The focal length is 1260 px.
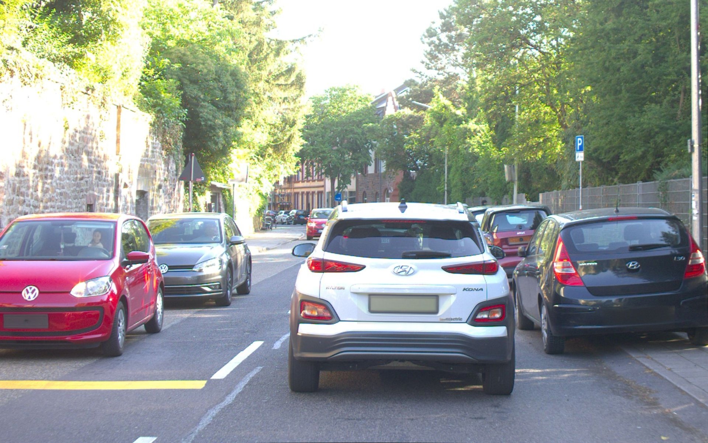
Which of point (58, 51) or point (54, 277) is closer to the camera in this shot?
point (54, 277)

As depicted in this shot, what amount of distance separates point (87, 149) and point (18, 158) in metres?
4.38

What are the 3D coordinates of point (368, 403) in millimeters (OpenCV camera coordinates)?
(133, 1433, 9787)

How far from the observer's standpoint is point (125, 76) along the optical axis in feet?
98.7

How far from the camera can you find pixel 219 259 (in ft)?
62.6

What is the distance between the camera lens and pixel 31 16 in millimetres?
23712

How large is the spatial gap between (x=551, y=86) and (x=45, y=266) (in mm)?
35334

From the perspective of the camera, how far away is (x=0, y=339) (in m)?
12.4

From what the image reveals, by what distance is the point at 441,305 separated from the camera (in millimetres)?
9321

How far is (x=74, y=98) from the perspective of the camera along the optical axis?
944 inches

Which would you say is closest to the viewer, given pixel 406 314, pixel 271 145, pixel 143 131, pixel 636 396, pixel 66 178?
pixel 406 314

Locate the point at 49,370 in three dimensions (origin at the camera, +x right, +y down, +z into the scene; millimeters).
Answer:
(-2817, 1416, 11781)

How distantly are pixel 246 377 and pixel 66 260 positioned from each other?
2.86m

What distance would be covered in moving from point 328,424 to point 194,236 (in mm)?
13568

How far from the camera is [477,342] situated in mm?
9237

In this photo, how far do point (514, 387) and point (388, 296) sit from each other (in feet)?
4.16

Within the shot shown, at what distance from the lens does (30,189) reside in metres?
21.7

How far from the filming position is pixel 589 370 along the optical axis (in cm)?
1192

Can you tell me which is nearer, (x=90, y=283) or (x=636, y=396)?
(x=636, y=396)

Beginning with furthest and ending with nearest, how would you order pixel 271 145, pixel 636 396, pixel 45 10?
pixel 271 145 > pixel 45 10 > pixel 636 396

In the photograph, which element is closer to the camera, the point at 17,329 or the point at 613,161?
the point at 17,329

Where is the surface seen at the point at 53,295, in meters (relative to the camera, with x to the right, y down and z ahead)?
(-2.92, 0.76, 12.37)

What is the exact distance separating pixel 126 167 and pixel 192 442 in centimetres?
2138
